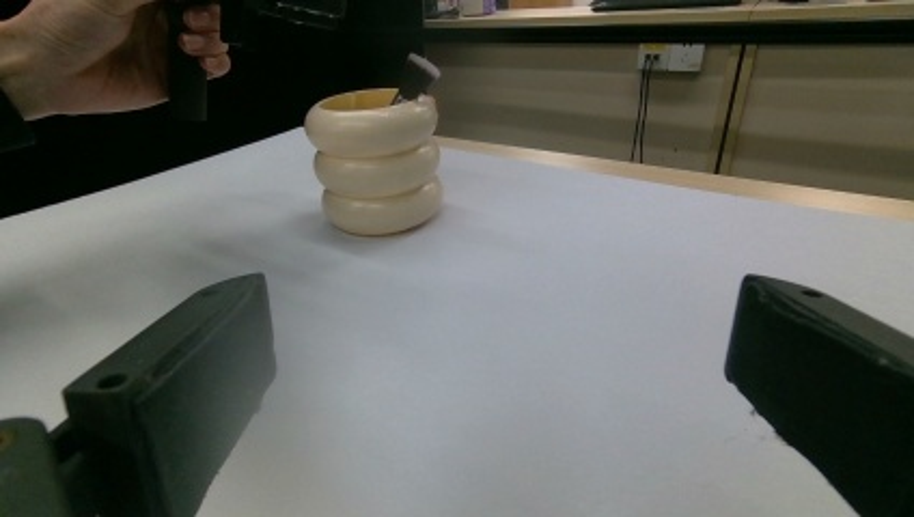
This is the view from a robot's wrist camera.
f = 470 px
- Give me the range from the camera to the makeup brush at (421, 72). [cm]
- The makeup brush at (421, 72) sits about 34.6 centimeters away.
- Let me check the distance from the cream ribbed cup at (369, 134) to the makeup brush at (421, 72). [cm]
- It comes to 6.4 centimeters.
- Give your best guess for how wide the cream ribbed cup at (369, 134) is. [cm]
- I'd say 9.7 centimeters.
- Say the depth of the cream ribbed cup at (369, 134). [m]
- Estimated at 0.329 meters.
